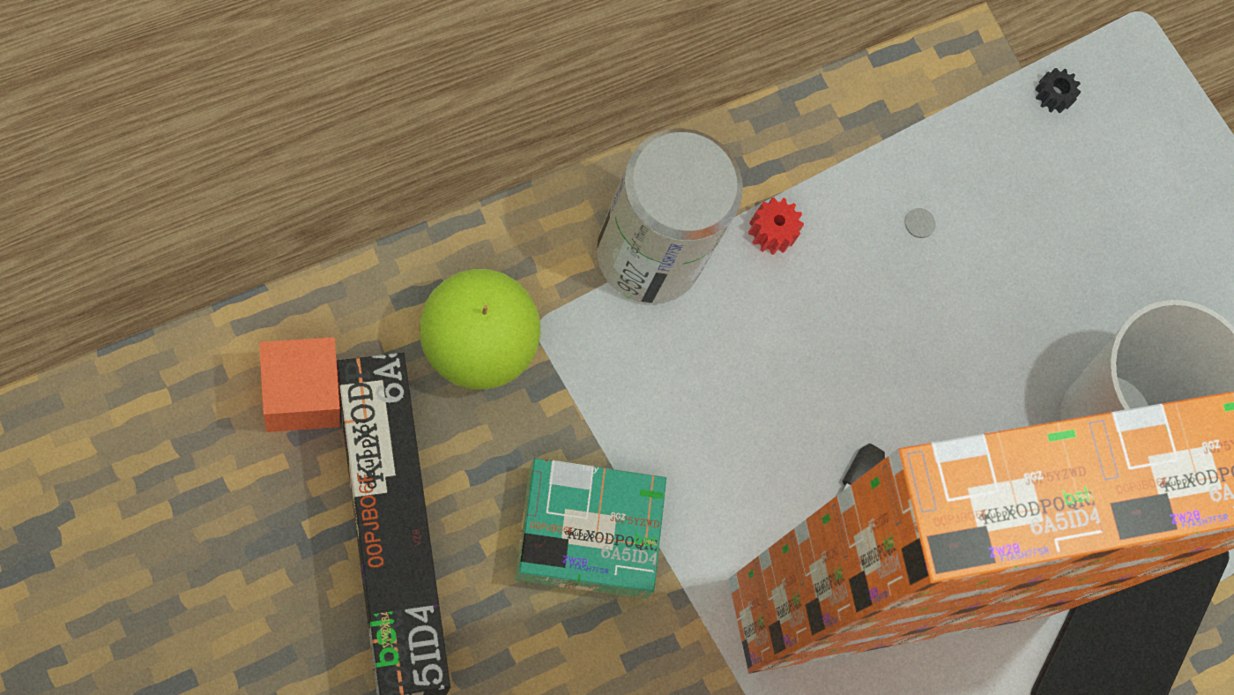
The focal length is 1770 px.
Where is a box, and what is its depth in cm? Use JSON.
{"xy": [590, 528], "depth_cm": 100.6}
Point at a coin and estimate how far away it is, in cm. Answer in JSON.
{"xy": [919, 223], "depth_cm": 111.9}
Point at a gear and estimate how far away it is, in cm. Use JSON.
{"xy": [1062, 85], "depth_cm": 115.8}
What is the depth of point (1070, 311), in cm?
111.9
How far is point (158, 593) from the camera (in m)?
0.99
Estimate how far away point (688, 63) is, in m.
1.98
